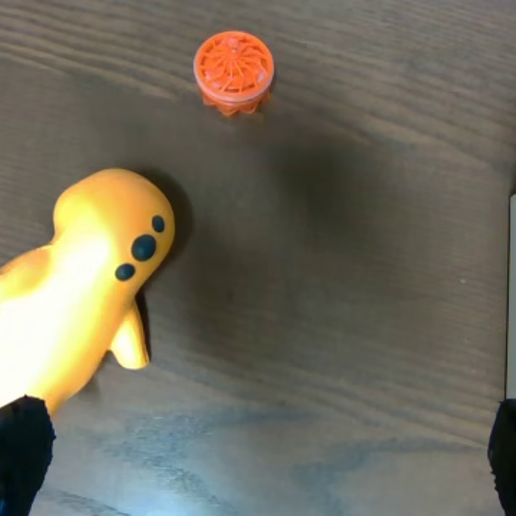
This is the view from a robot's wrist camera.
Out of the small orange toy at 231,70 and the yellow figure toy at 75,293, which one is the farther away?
small orange toy
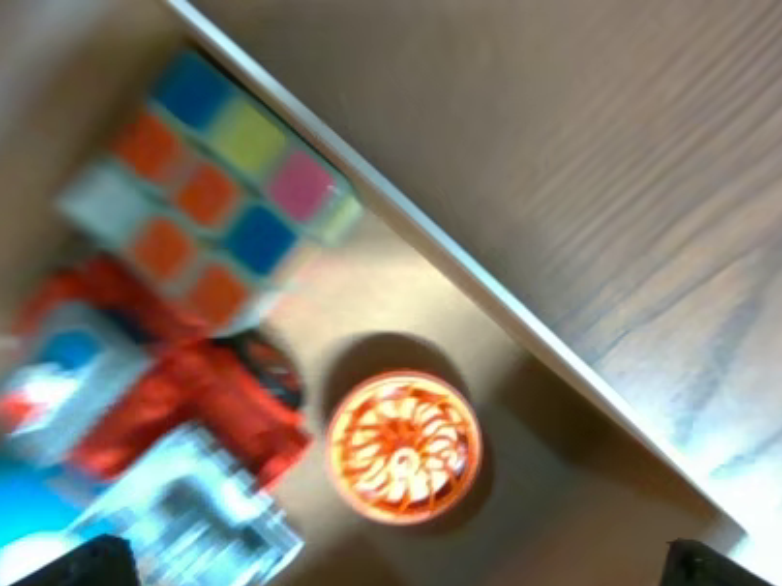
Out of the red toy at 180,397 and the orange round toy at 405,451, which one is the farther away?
orange round toy
